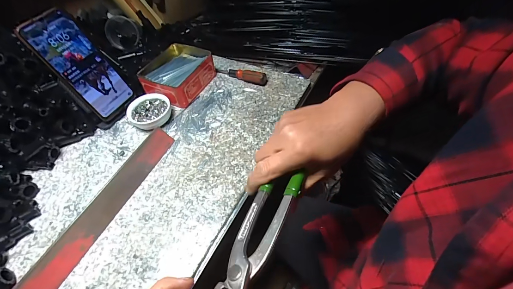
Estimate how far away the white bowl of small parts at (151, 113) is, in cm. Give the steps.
Opposite edges: (126, 111), (171, 111)
Real size across the view ~ 8.0 cm
Size in pixels = 171 - 126 = 45 px
Focal length ~ 260 px
Depth = focal length * real size / size in pixels = 260 * 8.0 / 45 = 46.2 cm
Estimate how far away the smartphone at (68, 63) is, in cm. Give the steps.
Opposite edges: (32, 18), (119, 112)
Real size across the view ~ 20.4 cm
Size in pixels = sqrt((119 - 32)**2 + (112 - 18)**2) = 128 px
Depth = focal length * real size / size in pixels = 260 * 20.4 / 128 = 41.4 cm
